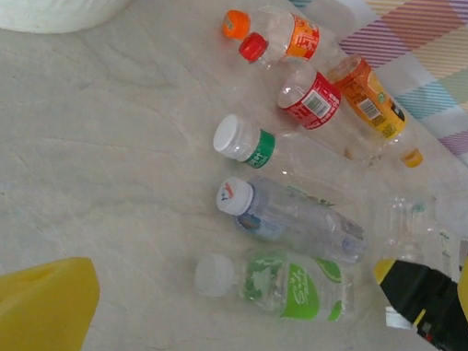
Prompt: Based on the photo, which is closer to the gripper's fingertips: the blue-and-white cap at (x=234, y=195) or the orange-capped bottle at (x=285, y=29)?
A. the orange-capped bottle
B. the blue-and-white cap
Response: B. the blue-and-white cap

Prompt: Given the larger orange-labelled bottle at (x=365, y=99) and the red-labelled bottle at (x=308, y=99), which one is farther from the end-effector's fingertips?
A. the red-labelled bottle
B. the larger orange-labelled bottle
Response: B. the larger orange-labelled bottle

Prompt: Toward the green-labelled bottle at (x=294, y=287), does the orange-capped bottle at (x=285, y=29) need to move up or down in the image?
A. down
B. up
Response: A. down

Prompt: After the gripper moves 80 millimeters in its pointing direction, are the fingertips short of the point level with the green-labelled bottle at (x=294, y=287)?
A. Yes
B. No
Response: A. Yes

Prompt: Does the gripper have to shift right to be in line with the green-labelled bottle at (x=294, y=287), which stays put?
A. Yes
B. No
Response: A. Yes

